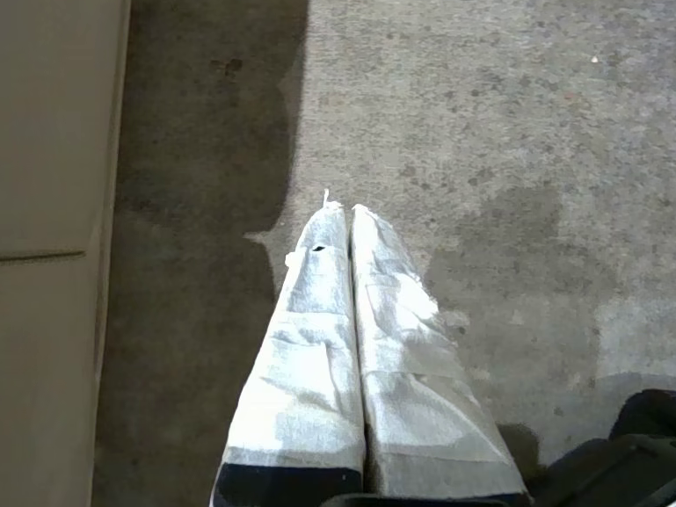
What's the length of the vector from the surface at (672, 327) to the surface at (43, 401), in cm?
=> 56.6
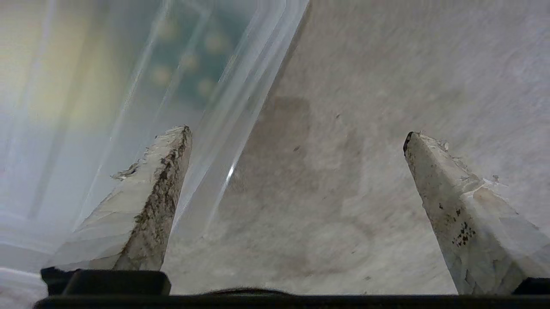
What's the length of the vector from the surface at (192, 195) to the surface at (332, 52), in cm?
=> 16.0
